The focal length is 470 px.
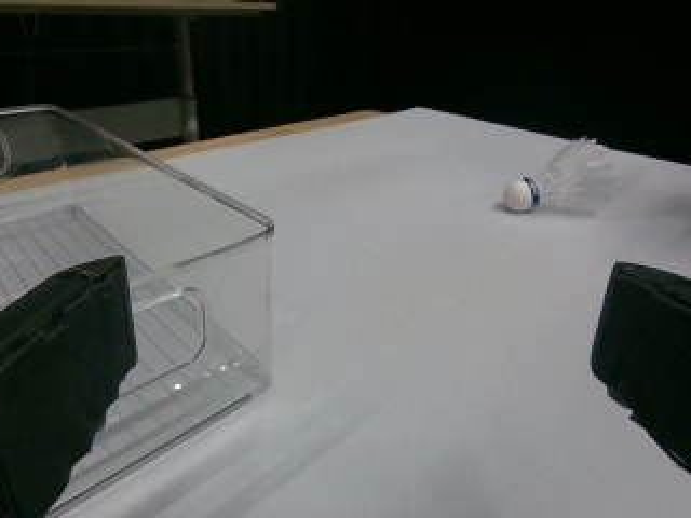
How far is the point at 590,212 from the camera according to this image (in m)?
0.411

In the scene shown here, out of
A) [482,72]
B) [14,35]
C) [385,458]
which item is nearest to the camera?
[385,458]

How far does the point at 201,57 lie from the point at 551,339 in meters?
1.790

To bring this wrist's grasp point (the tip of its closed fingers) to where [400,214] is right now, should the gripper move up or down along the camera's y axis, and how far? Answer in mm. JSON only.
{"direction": "up", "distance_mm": 43}

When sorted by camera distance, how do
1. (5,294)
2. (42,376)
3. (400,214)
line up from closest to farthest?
1. (42,376)
2. (5,294)
3. (400,214)

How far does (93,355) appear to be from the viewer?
7.1 centimetres

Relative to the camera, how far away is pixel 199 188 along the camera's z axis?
198 millimetres

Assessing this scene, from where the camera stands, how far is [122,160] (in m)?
0.251

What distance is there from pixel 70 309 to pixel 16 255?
0.276 meters

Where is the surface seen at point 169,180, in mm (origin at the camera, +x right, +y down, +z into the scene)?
(-83, -37, 216)

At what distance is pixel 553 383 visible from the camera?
22.5cm

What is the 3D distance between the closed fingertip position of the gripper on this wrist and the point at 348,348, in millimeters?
126

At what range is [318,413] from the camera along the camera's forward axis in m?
0.197

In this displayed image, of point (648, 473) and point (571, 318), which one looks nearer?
point (648, 473)

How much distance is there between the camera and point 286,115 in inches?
79.30

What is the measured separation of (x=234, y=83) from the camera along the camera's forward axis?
1827 mm

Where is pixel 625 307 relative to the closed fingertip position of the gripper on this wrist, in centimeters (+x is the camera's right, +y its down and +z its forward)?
(4.2, 0.0, -3.5)

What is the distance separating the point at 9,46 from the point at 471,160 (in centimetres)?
174.3

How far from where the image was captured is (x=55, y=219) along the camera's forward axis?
32.9cm

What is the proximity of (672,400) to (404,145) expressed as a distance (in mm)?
508

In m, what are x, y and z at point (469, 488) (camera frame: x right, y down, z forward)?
(0.045, 0.084, 0.172)

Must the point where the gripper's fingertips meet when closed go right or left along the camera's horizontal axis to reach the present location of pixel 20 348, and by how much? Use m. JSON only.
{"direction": "left", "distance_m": 0.044}

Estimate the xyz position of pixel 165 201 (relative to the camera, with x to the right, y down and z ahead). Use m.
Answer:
(-0.089, -0.028, 0.227)

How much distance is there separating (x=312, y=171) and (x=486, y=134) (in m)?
0.283

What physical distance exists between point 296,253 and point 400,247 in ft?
0.242

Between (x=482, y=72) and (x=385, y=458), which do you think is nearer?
(x=385, y=458)

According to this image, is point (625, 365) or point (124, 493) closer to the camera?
point (625, 365)
